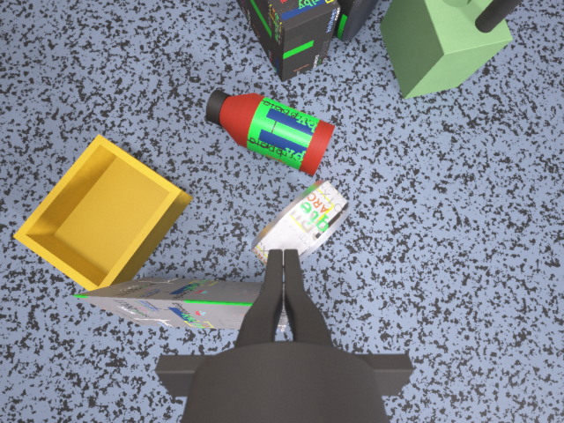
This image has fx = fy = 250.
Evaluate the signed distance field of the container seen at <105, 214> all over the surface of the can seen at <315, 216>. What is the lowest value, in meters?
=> 0.077
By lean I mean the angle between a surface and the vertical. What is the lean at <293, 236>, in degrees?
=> 73
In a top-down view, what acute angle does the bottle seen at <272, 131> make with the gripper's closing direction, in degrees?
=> 23
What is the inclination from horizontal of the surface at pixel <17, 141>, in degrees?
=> 0
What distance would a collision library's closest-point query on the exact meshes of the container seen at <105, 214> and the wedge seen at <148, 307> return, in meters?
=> 0.009
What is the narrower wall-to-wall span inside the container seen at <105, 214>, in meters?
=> 0.077
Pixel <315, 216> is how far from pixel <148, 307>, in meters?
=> 0.131
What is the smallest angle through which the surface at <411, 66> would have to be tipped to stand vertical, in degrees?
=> 0
